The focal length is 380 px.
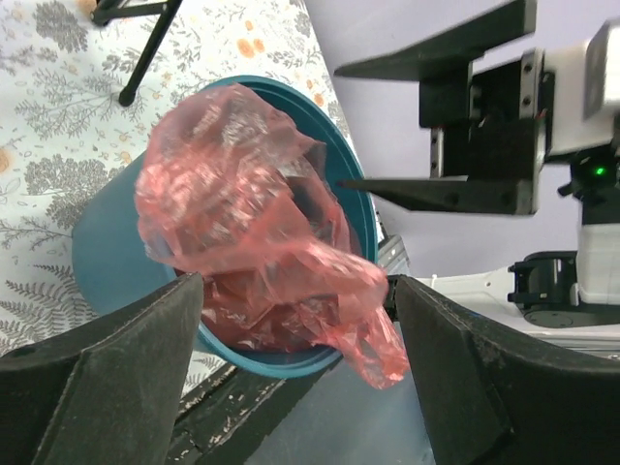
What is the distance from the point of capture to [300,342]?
32.8 cm

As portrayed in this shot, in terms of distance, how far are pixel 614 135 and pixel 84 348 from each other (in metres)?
0.272

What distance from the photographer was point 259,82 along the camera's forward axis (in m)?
0.314

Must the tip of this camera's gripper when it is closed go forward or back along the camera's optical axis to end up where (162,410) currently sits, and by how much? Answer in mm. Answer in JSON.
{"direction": "back", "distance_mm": 44}

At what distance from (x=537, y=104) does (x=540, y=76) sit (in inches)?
0.67

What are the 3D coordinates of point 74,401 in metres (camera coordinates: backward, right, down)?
(-0.065, -0.039, 0.029)

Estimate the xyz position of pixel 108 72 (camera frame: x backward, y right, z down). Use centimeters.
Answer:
(-49.9, -25.7, -21.7)

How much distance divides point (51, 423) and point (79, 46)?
553 mm

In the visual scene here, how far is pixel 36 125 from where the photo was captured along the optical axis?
1.405 feet

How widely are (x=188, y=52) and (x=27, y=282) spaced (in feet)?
1.340

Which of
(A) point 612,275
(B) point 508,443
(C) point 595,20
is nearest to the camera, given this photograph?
(B) point 508,443

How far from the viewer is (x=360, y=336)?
299 mm

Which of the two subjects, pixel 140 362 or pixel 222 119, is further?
pixel 222 119

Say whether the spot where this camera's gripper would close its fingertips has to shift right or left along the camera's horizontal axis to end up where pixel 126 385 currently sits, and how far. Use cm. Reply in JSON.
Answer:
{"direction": "left", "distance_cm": 3.8}

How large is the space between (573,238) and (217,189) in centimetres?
81.7

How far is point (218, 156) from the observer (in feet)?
0.732

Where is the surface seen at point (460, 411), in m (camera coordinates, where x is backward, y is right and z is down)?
(-0.087, 0.037, 0.041)

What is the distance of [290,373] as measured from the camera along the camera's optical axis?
28.6 cm

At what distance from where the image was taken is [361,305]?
275mm

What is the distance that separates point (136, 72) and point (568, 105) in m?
0.451

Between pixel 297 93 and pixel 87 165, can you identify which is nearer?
pixel 297 93

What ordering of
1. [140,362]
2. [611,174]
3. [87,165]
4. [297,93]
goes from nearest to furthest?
[140,362] → [611,174] → [297,93] → [87,165]

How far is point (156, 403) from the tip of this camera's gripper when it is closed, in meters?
0.067

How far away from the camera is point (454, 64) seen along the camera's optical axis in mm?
256

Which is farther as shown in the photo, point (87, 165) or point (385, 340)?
point (87, 165)

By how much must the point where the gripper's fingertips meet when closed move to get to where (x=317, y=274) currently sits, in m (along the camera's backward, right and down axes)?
(-0.099, 0.011, 0.007)

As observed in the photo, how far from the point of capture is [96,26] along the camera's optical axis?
0.496 metres
